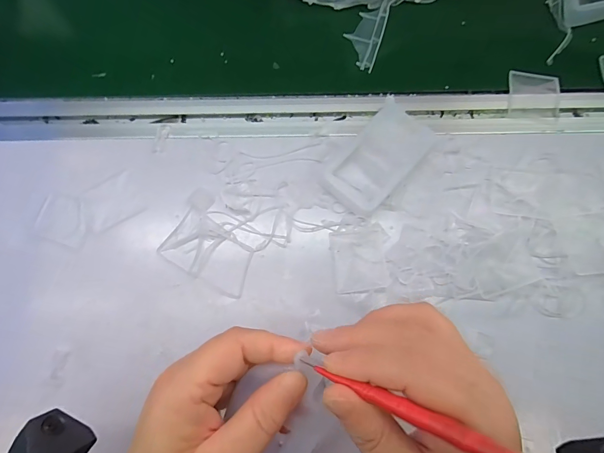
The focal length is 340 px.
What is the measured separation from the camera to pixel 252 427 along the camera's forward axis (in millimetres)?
156

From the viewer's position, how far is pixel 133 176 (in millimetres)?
304

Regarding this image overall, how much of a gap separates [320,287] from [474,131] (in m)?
0.200

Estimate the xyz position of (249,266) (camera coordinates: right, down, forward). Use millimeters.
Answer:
(-45, 33, 287)

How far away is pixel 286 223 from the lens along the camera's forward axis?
11.56 inches

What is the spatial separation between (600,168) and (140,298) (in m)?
0.414

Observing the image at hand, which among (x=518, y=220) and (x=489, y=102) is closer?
(x=518, y=220)

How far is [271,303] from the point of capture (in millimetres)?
279

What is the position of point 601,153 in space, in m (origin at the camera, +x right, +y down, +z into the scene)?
(0.266, -0.065, 0.302)

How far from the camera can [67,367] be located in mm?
275

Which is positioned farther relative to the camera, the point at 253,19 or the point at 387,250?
the point at 253,19

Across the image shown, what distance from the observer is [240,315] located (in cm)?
27.7

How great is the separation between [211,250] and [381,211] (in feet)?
0.492

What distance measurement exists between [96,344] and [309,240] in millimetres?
193

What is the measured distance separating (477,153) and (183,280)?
0.279 m

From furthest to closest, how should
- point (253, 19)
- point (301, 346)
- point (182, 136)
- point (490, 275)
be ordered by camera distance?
point (253, 19)
point (182, 136)
point (490, 275)
point (301, 346)

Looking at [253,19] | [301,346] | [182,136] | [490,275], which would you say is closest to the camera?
[301,346]

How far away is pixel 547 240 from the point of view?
28.4 centimetres

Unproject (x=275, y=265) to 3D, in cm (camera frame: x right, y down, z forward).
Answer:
(-2.2, 3.3, 28.7)

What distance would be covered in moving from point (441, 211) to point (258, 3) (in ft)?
1.111

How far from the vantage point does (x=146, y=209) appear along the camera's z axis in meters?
0.299

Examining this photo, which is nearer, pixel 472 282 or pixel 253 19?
pixel 472 282

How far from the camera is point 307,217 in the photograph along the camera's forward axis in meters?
0.294
